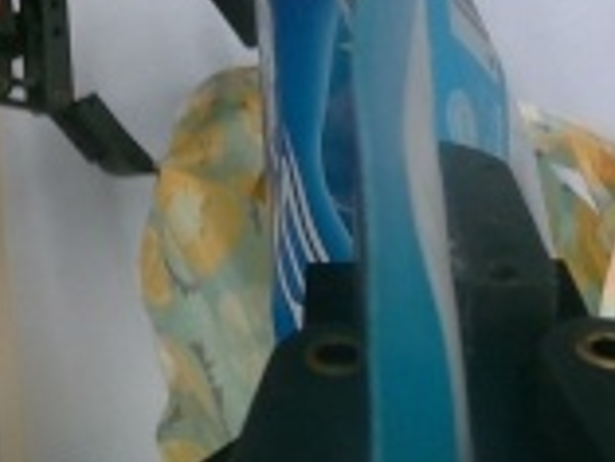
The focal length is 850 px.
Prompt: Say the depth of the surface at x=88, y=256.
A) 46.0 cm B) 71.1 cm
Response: A) 46.0 cm

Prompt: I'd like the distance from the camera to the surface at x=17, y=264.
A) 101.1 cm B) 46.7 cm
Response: B) 46.7 cm

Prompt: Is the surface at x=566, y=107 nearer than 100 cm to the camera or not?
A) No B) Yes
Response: B) Yes

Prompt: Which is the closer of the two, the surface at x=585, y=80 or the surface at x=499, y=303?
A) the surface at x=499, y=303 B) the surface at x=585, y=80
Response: A) the surface at x=499, y=303

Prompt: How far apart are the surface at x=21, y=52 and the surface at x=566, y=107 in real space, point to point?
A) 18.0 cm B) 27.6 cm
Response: B) 27.6 cm

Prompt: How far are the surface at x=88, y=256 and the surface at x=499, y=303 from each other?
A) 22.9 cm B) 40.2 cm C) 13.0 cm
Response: B) 40.2 cm

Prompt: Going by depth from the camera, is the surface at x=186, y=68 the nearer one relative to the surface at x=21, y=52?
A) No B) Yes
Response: A) No

